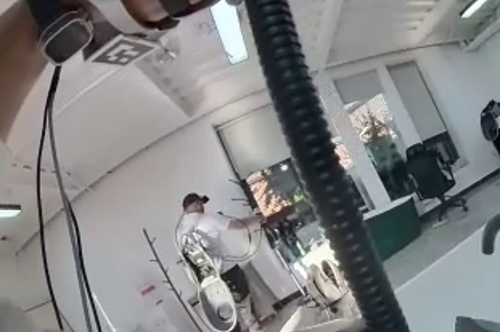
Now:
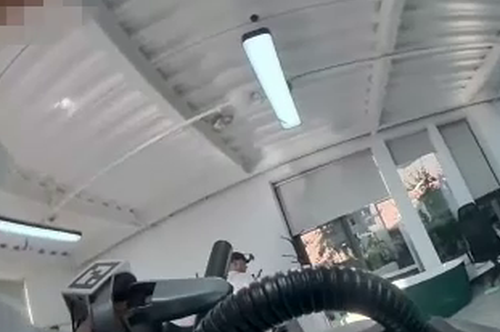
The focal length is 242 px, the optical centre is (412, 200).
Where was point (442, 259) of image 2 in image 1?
[392, 196]
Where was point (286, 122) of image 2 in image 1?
[233, 56]
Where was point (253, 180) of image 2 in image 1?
[194, 124]
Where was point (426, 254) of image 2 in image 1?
[376, 192]
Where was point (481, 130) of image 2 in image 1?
[430, 73]
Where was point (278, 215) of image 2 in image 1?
[223, 160]
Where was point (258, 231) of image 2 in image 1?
[203, 177]
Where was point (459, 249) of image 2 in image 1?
[407, 188]
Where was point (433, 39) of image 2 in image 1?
out of view
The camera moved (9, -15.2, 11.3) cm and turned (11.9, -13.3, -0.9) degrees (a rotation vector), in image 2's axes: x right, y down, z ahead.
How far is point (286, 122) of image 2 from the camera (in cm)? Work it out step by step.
Match in image 1: (233, 56)
Lens distortion: too large to triangulate
Depth by eye: about 214.9 cm
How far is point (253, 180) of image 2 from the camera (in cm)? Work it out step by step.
Match in image 1: (194, 124)
Lens distortion: too large to triangulate
Depth by eye: about 310.1 cm
